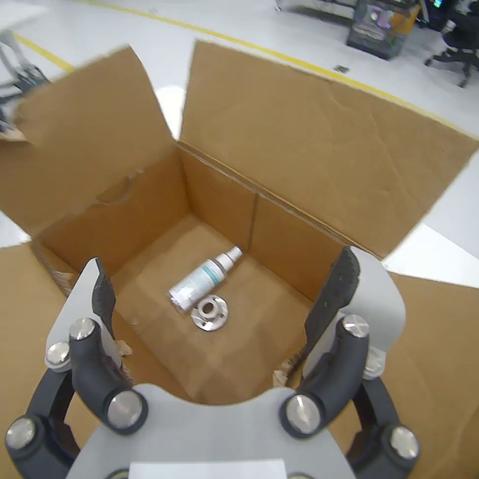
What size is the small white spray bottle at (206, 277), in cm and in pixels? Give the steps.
Actual size: about 13.7 cm
Endpoints: (173, 304), (240, 250)
Size in the image = sqrt((240 - 173)^2 + (304 - 250)^2) = 86 px
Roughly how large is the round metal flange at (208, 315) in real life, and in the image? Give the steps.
Actual size: about 5.5 cm
Endpoints: (197, 327), (224, 300)
Size in the image = sqrt((224 - 197)^2 + (327 - 300)^2) = 38 px
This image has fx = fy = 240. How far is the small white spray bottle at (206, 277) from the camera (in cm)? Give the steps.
Distance = focal length * actual size / size in the image = 240 * 13.7 / 86 = 38.2 cm
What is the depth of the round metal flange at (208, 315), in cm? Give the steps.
Distance = focal length * actual size / size in the image = 240 * 5.5 / 38 = 34.7 cm
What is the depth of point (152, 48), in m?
2.262
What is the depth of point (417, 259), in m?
0.391
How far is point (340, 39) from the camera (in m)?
2.186
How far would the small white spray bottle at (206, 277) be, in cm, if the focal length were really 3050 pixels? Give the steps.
Distance = focal length * actual size / size in the image = 3050 * 13.7 / 86 = 485.9 cm
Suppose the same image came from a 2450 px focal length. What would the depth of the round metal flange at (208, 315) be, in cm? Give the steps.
Distance = focal length * actual size / size in the image = 2450 * 5.5 / 38 = 354.6 cm
